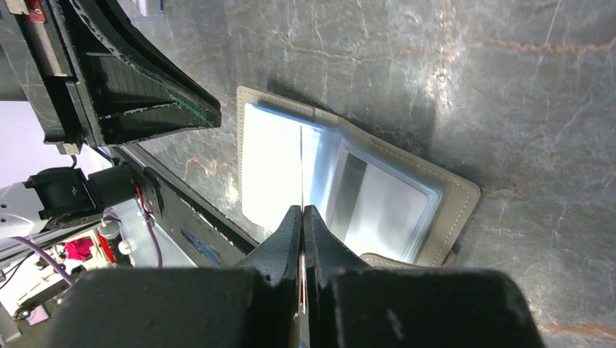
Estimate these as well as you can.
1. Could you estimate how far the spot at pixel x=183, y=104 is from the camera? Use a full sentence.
The camera sees the spot at pixel x=183, y=104 at a depth of 220 millimetres.
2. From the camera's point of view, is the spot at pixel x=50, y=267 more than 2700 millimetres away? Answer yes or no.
No
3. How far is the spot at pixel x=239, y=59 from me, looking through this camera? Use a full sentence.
In this image, the depth of the spot at pixel x=239, y=59 is roughly 232 millimetres.
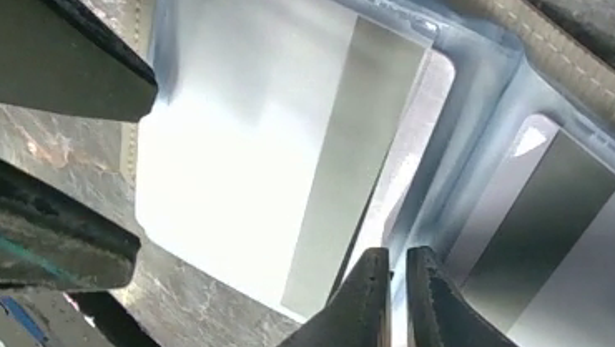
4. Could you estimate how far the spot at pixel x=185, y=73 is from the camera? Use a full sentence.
The camera sees the spot at pixel x=185, y=73 at a depth of 155 millimetres.
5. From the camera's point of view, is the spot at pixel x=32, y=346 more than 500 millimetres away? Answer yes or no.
No
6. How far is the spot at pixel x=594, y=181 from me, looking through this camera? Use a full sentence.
In this image, the depth of the spot at pixel x=594, y=181 is roughly 116 millimetres.
